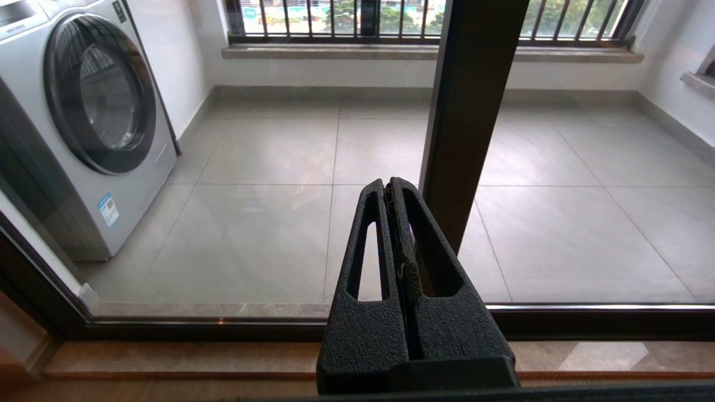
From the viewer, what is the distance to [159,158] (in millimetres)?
1342

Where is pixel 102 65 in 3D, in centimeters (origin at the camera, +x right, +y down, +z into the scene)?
(-74.5, -40.8, 103.5)

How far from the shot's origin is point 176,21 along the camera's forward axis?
4.935ft

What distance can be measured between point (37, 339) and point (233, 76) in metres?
1.656

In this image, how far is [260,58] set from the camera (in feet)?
6.751

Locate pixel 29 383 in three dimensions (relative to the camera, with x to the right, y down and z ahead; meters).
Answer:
(-0.823, 0.447, 0.896)

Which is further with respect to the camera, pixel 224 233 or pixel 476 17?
pixel 224 233

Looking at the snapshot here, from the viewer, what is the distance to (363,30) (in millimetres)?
2077

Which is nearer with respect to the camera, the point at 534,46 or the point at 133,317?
the point at 133,317

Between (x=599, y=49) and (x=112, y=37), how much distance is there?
236.7 cm

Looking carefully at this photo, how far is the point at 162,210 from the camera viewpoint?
146.2 centimetres

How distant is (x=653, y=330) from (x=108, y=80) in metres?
1.689

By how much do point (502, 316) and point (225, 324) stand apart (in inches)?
28.14

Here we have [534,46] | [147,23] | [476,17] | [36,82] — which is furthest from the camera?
[534,46]

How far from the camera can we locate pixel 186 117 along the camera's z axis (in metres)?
1.645

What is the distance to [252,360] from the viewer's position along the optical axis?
0.922 metres

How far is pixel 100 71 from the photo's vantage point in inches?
40.11
